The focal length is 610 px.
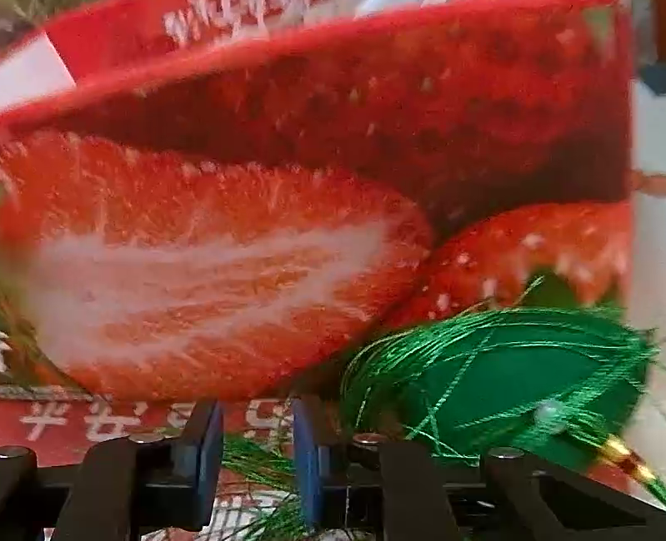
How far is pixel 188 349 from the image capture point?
0.715 ft

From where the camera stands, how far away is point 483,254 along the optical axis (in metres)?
0.178

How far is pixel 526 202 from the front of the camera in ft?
0.546

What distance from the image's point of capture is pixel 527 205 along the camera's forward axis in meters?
0.167

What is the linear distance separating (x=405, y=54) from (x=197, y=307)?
0.108 meters

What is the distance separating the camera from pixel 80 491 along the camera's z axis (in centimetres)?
7.5

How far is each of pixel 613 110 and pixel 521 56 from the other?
0.029 meters

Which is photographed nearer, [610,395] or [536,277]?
[610,395]

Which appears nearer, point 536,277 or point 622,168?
point 622,168

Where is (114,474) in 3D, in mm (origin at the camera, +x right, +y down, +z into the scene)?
(-30, 29, 81)

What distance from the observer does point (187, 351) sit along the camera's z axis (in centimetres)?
21.8

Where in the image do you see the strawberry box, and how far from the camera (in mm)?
[253, 215], 179 mm

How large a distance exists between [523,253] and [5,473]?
147 millimetres

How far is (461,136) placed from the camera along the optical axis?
157 millimetres

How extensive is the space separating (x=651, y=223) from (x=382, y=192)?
16.6cm

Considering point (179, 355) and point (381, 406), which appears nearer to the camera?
point (381, 406)

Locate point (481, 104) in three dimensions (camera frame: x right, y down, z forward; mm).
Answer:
(38, -41, 151)

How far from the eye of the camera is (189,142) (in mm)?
167

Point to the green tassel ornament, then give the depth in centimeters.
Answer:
(503, 382), 15.2 centimeters
